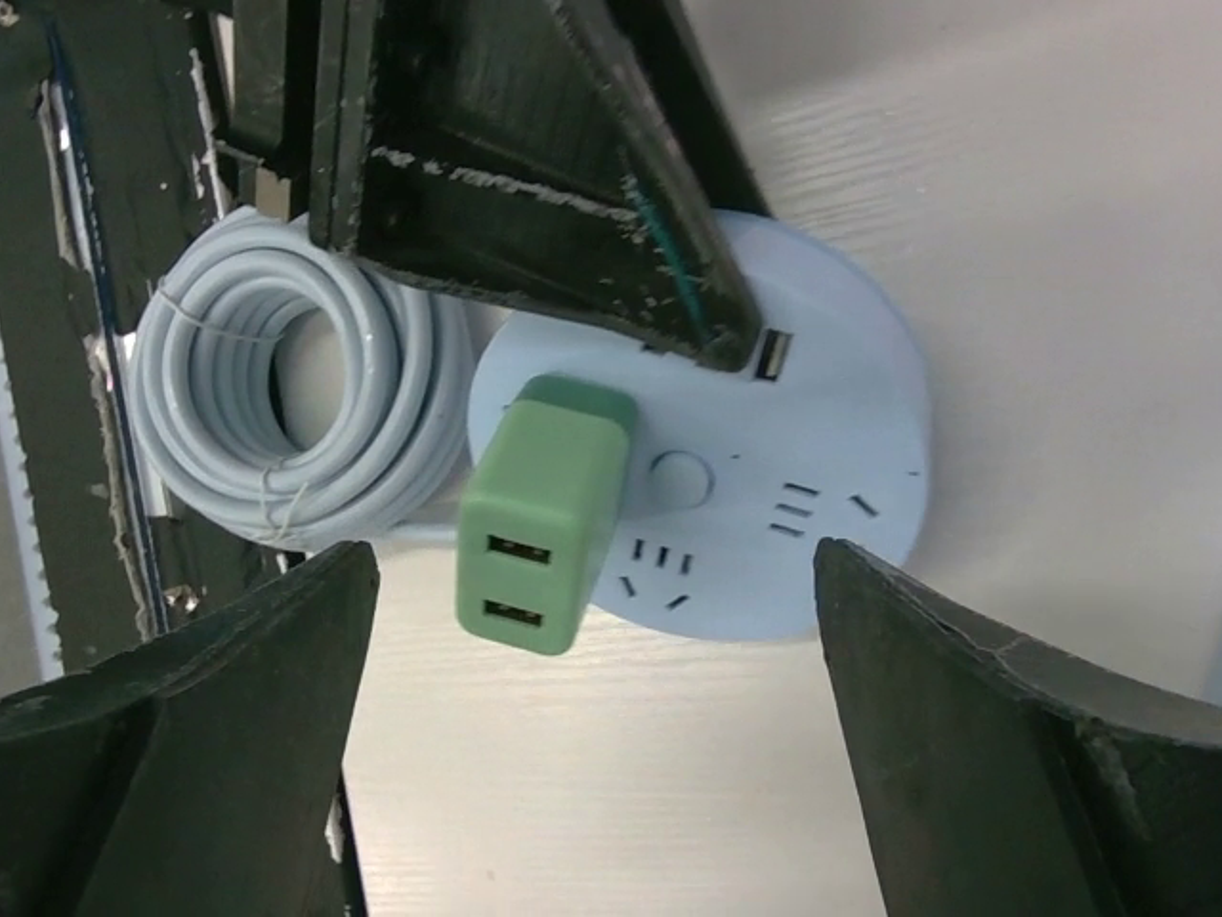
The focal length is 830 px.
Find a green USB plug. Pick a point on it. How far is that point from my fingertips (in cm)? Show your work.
Where the fingertips would meet: pixel (590, 554), depth ≈ 15.0 cm
Green USB plug: pixel (539, 514), depth ≈ 14.9 cm
Forward = object depth − fingertip depth = 14.9 − 15.0 = -0.1 cm
Right of the fingertips ≈ -0.9 cm
Down from the fingertips ≈ -0.7 cm
Total distance = √(forward² + right² + down²) = √((-0.1)² + (-0.9)² + (-0.7)²) = 1.1 cm
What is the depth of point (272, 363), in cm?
28.6
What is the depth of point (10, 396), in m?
0.324
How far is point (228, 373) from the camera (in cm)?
26.5
